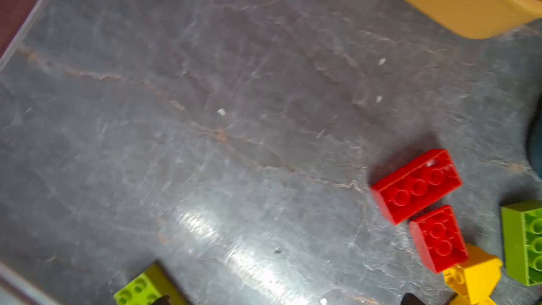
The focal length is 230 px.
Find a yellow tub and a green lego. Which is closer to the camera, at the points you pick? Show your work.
Yellow tub: pixel (481, 4), depth ≈ 14.9 cm
Green lego: pixel (531, 218), depth ≈ 20.0 cm
Compare the depths: 14.9 < 20.0
Closer to the camera: yellow tub
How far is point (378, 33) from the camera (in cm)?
19.7
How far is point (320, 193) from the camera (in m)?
0.211
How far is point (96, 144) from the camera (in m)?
0.200
